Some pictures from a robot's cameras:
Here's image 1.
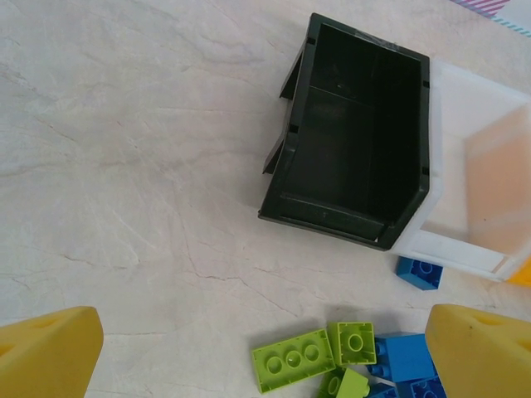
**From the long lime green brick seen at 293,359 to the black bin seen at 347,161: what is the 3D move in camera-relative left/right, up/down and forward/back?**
2.5 inches to the right / 6.6 inches up / 3.1 inches forward

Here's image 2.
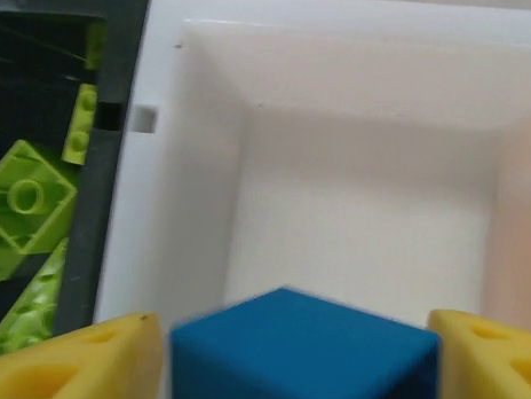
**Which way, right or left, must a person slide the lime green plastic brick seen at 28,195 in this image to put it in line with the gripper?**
Right

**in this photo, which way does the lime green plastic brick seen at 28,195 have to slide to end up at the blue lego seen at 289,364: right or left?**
Right

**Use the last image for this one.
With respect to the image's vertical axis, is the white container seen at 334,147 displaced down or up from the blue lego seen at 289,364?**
Up

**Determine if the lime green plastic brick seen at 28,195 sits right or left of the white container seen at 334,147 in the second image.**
Left

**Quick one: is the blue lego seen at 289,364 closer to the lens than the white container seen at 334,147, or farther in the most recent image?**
Closer

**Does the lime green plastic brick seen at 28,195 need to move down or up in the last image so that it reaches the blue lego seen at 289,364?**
Down

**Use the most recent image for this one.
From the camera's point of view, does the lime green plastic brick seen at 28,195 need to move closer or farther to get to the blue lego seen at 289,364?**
Closer

